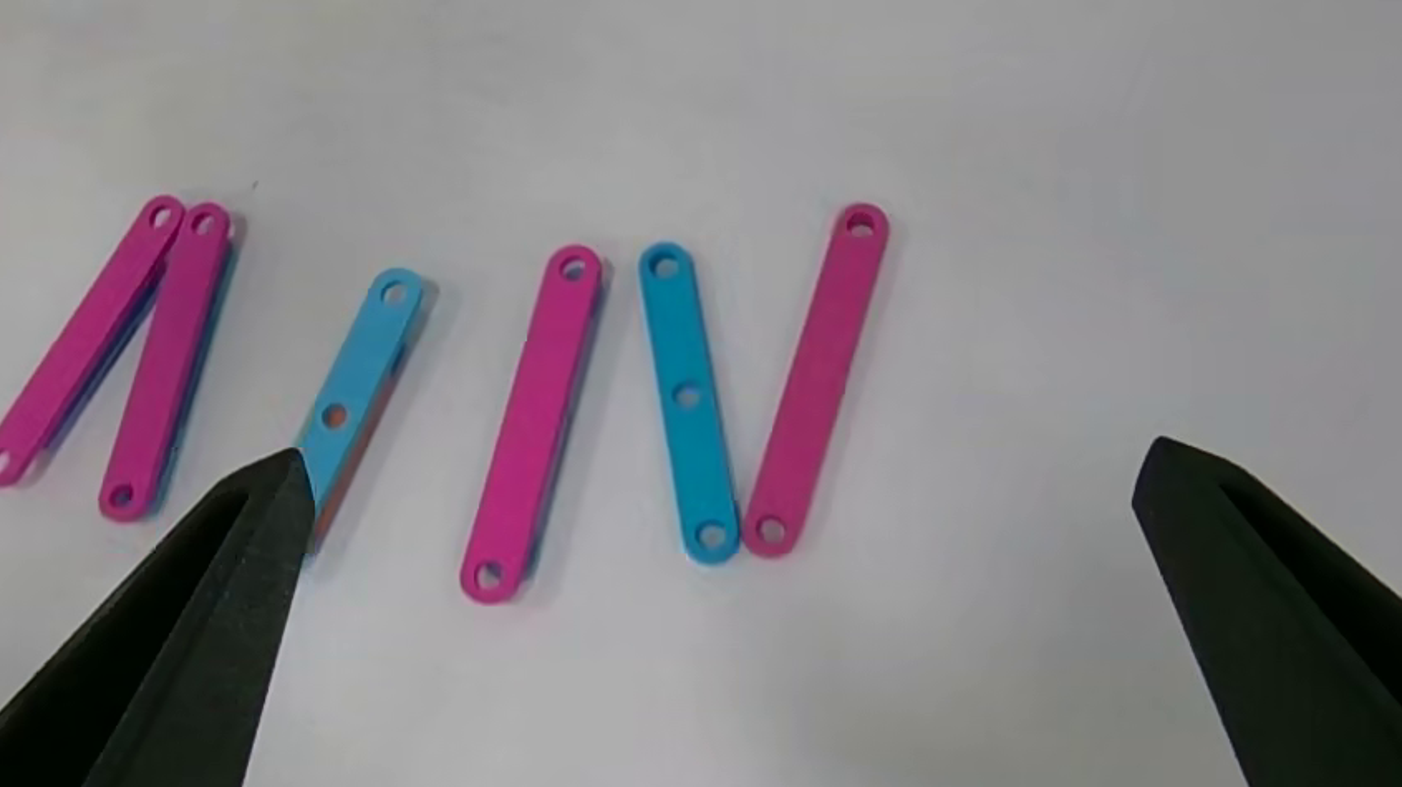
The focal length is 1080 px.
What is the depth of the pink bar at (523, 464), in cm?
37.7
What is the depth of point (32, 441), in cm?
39.5
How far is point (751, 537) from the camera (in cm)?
33.5
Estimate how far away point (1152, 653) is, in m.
0.306
